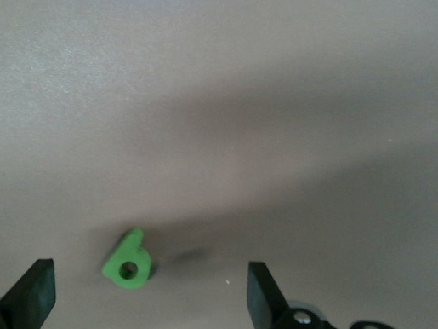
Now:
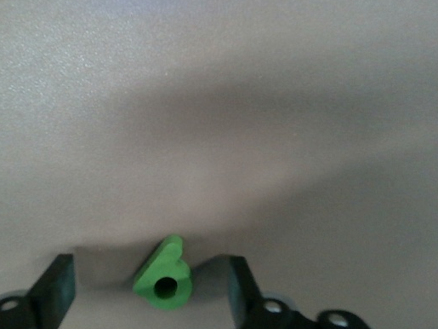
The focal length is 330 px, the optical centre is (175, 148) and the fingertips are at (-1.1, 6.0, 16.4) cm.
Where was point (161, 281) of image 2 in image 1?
[124, 265]
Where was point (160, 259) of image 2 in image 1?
[123, 247]
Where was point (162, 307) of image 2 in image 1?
[127, 286]
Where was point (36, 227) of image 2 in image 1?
[26, 220]
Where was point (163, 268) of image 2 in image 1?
[126, 254]
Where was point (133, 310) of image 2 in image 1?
[102, 289]
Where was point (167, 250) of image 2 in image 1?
[128, 239]
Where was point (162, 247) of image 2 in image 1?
[126, 237]
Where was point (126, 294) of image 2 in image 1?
[97, 275]
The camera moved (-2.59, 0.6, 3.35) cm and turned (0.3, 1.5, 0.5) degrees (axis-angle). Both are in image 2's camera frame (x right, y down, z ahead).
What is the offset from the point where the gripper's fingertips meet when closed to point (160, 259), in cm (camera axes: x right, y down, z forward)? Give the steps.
Match in image 1: (123, 247)
Lens distortion: small
Corrected for the turn = (123, 247) rotated by (-0.3, -1.5, -0.5) degrees = (115, 250)
Shift in x = 115 - 160 = -45 px
Pixels from centre = 115 - 175 = -60 px
Depth = (focal length × move right - pixels from centre × move ahead) / shift = (330 × (-2.59) - (-60) × 3.35) / (-45) = (-854.7 - (-201)) / (-45) = -653.7 / (-45) = 14.5 cm
Right of the camera = (x - centre x) × depth / focal length = (160 - 175) × 14.5 / 330 = -0.7 cm
Down from the camera = (y - centre y) × depth / focal length = (259 - 148) × 14.5 / 330 = 4.9 cm
Offset = (right, down, depth) - fingertips = (-0.7, 4.9, 14.5) - (-1.1, 6.0, 16.4) = (0.4, -1.1, -1.9) cm
Would closing now pinch that exact spot? maybe
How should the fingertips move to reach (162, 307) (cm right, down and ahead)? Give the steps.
Match in image 1: (127, 286)
Lens distortion: small
Corrected for the turn = (127, 286) rotated by (-0.3, -1.5, -0.5) degrees = (119, 289)
Shift in x = 119 - 162 = -43 px
Pixels from centre = 119 - 175 = -56 px
Depth = (focal length × move right - pixels from centre × move ahead) / shift = (330 × (-2.59) - (-56) × 3.35) / (-43) = (-854.7 - (-187.6)) / (-43) = -667.1 / (-43) = 15.5 cm
Right of the camera = (x - centre x) × depth / focal length = (162 - 175) × 15.5 / 330 = -0.6 cm
Down from the camera = (y - centre y) × depth / focal length = (307 - 148) × 15.5 / 330 = 7.5 cm
Offset = (right, down, depth) - fingertips = (-0.6, 7.5, 15.5) - (-1.1, 6.0, 16.4) = (0.5, 1.5, -0.9) cm
Would closing now pinch that exact spot? maybe
